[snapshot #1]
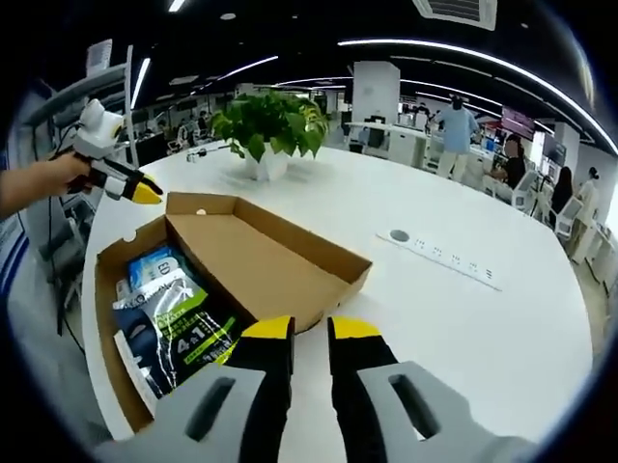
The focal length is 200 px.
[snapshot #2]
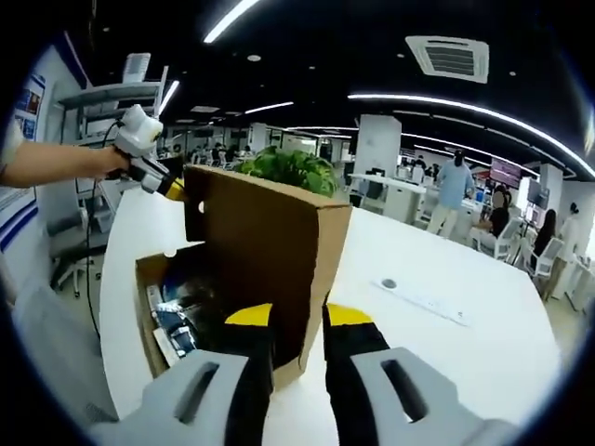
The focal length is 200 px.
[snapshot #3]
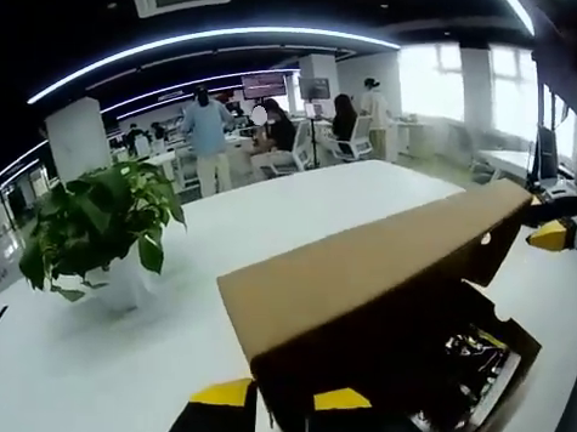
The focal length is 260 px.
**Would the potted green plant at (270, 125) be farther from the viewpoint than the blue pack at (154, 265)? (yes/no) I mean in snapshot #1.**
yes

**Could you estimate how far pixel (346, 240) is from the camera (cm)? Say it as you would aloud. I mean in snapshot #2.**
sixty-six centimetres

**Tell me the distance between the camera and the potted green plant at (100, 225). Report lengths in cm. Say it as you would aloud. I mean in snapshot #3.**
thirty centimetres

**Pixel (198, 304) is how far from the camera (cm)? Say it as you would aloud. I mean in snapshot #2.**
twenty-five centimetres

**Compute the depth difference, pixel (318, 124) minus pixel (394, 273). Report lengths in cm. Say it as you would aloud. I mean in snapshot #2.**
five hundred six centimetres

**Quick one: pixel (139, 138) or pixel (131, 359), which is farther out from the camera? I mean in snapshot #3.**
pixel (139, 138)

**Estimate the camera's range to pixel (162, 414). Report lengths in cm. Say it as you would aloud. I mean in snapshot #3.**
twenty-three centimetres

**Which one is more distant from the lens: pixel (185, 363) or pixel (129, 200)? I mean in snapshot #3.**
pixel (129, 200)

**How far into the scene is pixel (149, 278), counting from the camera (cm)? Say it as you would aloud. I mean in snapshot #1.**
twenty-three centimetres

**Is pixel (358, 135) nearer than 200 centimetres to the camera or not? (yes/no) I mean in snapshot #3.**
no

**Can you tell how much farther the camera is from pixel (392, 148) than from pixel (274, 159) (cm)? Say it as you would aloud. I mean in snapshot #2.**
four hundred thirty-six centimetres

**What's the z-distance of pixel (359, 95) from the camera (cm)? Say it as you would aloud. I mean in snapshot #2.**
three hundred sixty-one centimetres

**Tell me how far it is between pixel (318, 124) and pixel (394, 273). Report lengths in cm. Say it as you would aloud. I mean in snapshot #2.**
five hundred ninety-three centimetres

